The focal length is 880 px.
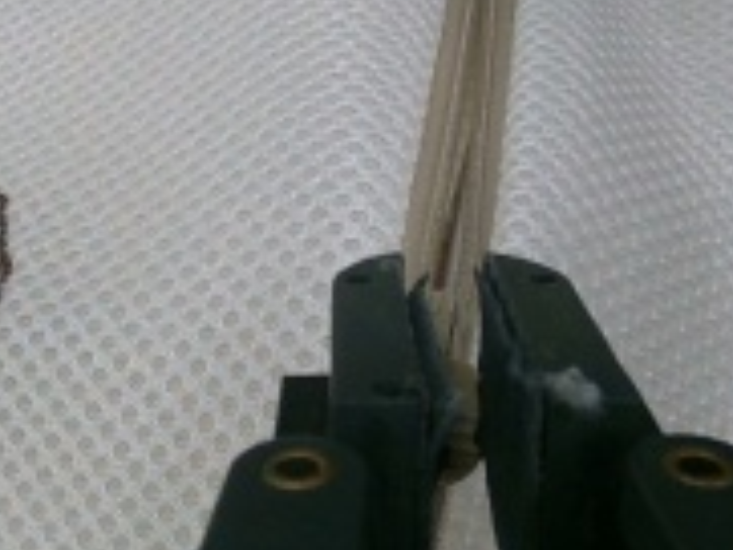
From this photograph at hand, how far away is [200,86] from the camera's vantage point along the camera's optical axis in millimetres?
180

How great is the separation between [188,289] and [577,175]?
74mm

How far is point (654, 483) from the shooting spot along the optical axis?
6.8cm

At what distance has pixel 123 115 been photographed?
0.18 m

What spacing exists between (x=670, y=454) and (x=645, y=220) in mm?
95

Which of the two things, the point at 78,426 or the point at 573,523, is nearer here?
the point at 573,523

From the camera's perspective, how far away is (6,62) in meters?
0.18

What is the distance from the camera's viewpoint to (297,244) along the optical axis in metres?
0.16

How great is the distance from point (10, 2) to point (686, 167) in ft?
0.47

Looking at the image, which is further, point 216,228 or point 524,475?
point 216,228

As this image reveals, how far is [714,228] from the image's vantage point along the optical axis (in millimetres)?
161

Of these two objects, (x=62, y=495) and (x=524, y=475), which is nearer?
(x=524, y=475)

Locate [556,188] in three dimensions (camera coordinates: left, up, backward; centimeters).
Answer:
(-3.5, 1.6, -15.9)

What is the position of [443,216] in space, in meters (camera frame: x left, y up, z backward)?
(-0.014, 0.011, -0.161)

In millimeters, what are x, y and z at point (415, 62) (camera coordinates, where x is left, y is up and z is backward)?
(-10, 43, -179)

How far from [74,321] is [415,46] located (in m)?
0.09

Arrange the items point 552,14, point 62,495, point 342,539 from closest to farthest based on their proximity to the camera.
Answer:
1. point 342,539
2. point 62,495
3. point 552,14

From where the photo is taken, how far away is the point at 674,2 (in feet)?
0.60

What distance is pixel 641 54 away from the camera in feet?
0.58

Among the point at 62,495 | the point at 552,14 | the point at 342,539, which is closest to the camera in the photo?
the point at 342,539

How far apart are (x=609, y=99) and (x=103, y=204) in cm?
9.9

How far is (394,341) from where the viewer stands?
88 mm

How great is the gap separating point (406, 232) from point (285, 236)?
0.02m
